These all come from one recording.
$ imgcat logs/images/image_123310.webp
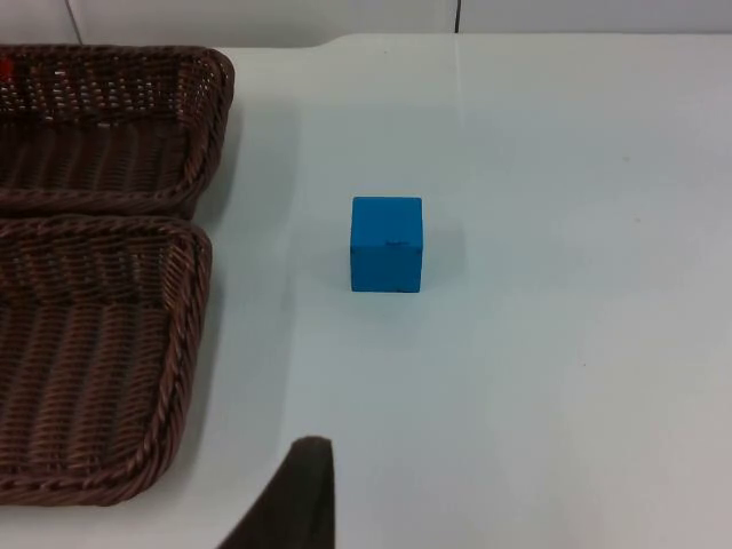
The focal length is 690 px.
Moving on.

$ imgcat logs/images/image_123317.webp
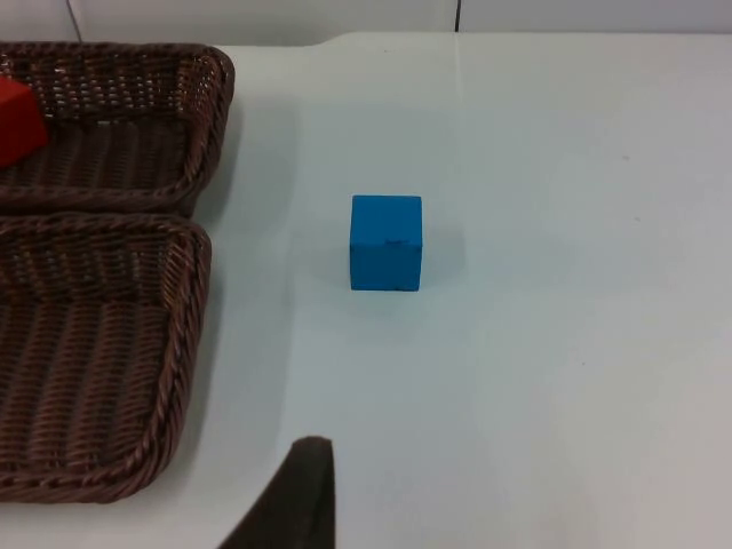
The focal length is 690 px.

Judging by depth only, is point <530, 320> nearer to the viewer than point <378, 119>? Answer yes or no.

Yes

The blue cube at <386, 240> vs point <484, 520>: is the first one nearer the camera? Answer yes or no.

No

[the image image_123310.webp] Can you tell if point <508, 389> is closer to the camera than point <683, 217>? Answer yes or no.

Yes

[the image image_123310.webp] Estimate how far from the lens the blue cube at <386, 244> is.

About 46.3 centimetres from the camera.

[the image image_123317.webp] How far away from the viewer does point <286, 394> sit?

Roughly 44.4 centimetres from the viewpoint.

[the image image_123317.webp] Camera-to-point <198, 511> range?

Looks like 39.6 centimetres.

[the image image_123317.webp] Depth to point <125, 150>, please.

That's 57.5 centimetres.

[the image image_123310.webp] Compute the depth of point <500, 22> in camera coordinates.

Somewhere near 71.5 centimetres.

